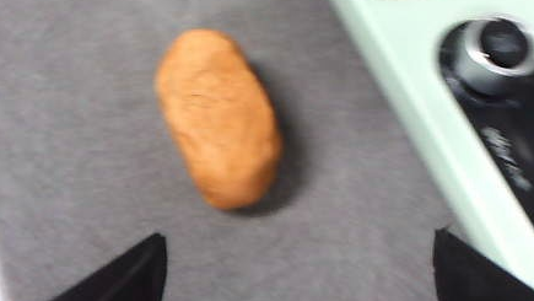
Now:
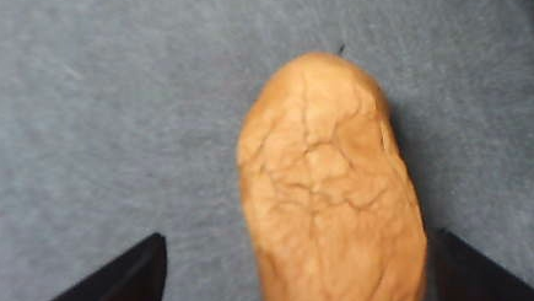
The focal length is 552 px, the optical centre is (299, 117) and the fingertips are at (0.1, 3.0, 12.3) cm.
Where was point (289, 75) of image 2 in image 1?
[180, 41]
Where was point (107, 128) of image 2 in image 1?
[69, 106]
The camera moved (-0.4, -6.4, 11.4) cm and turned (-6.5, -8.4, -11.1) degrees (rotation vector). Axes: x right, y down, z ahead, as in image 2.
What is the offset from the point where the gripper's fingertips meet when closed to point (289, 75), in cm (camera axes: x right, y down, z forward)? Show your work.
Match in image 1: (180, 41)
Lens distortion: small
Without the rotation = (180, 41) rotated by (6.5, 8.4, 11.1) degrees = (283, -36)
Shift in y = -36 - 75 = -111 px
Pixels from centre = -36 - 117 = -153 px
Depth = (focal length · move down - pixels from centre · move ahead) / shift = (552 · (-6.4) - (-153) · 11.4) / (-111) = (-3532.8 - (-1744.2)) / (-111) = -1788.6 / (-111) = 16.1 cm
Right of the camera = (x - centre x) · depth / focal length = (289 - 299) · 16.1 / 552 = -0.3 cm
Down from the camera = (y - centre y) · depth / focal length = (75 - 117) · 16.1 / 552 = -1.2 cm
Offset = (right, down, depth) - fingertips = (-0.3, -1.2, 16.1) - (0.1, 3.0, 12.3) = (-0.4, -4.2, 3.8) cm
Would closing now pinch that exact spot? no
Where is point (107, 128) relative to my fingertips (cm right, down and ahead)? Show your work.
Match in image 1: (69, 106)
Lens distortion: small
Without the rotation = (69, 106) rotated by (6.5, 8.4, 11.1) degrees = (168, 10)
Shift in y = 10 - 128 = -118 px
Pixels from centre = 10 - 117 = -107 px
Depth = (focal length · move down - pixels from centre · move ahead) / shift = (552 · (-6.4) - (-107) · 11.4) / (-118) = (-3532.8 - (-1219.8)) / (-118) = -2313 / (-118) = 19.6 cm
Right of the camera = (x - centre x) · depth / focal length = (107 - 299) · 19.6 / 552 = -6.8 cm
Down from the camera = (y - centre y) · depth / focal length = (128 - 117) · 19.6 / 552 = 0.4 cm
Offset = (right, down, depth) - fingertips = (-6.8, 0.4, 19.6) - (0.1, 3.0, 12.3) = (-6.9, -2.6, 7.3) cm
Would closing now pinch that exact spot? no
